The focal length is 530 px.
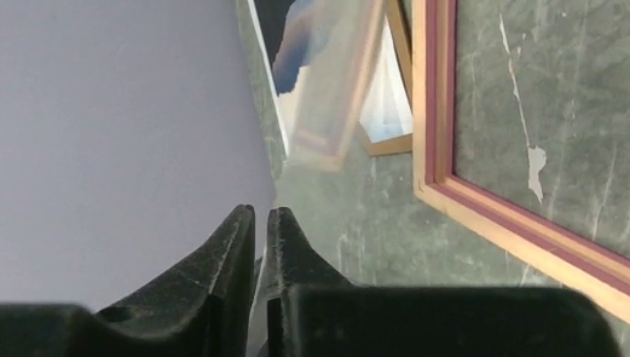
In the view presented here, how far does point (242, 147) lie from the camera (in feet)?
2.60

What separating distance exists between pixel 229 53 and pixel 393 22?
0.43 metres

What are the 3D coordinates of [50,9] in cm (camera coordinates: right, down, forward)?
(-36.3, -23.1, 68.3)

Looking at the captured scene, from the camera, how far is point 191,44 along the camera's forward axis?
759 mm

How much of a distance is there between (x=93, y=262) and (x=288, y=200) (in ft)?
0.93

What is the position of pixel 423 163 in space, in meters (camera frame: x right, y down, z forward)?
(0.079, -0.011, 0.388)

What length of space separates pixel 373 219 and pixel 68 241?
428 mm

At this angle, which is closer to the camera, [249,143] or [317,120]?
[317,120]

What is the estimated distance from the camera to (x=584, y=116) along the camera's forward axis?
0.927 ft

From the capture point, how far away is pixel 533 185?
12.90 inches

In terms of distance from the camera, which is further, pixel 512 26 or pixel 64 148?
pixel 64 148

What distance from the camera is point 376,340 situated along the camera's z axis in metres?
0.03

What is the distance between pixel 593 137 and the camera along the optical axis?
0.922 feet

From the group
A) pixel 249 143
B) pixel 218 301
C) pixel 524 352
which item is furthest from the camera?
pixel 249 143

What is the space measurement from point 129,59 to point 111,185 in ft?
0.59

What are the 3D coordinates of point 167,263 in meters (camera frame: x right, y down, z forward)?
(-0.213, 0.121, 0.748)

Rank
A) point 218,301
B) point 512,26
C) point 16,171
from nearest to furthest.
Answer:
point 218,301 < point 512,26 < point 16,171

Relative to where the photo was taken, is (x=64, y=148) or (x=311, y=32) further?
(x=64, y=148)

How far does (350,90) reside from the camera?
1.620ft

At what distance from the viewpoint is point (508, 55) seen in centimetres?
31.8

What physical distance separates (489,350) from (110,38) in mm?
773

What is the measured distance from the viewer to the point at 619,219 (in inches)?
11.03

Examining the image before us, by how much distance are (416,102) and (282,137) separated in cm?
35.3
